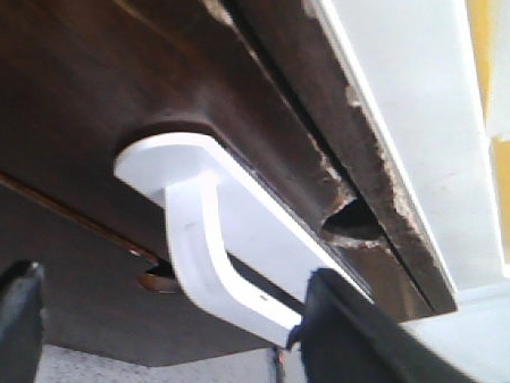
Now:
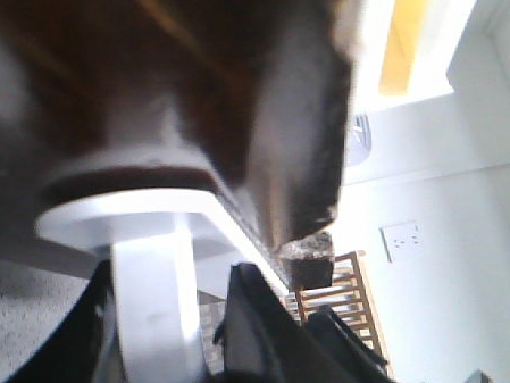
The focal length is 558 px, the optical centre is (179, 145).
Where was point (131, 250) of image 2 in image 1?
moved
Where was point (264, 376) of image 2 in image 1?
on the gripper
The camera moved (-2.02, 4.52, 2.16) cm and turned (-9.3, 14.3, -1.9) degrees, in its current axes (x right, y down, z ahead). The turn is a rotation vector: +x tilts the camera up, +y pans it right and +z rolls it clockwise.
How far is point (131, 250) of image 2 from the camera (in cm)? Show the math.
Match in image 1: it moved, so can't triangulate
Estimated depth: about 10.2 cm
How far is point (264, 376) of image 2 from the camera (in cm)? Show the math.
Match in image 1: it moves with the camera, so can't triangulate
Estimated depth: about 8.3 cm
